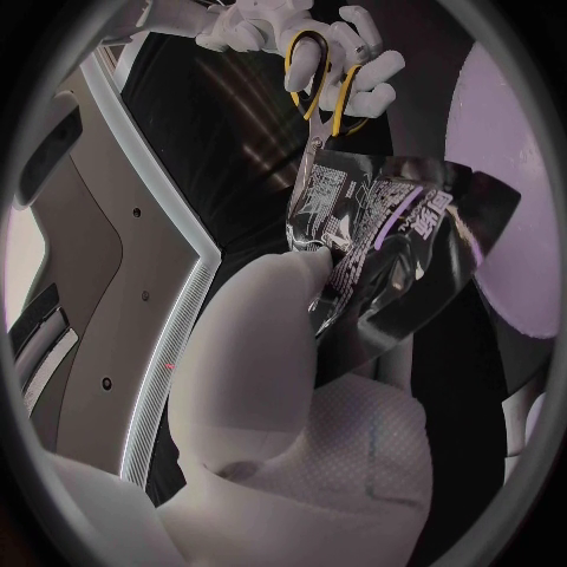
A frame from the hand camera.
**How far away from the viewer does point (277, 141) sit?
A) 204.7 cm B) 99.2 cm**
B

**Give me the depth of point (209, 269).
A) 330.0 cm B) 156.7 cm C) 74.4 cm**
B

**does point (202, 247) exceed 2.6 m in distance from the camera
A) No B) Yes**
A

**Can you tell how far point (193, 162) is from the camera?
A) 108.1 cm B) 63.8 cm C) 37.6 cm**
A

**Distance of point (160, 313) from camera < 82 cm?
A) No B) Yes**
A

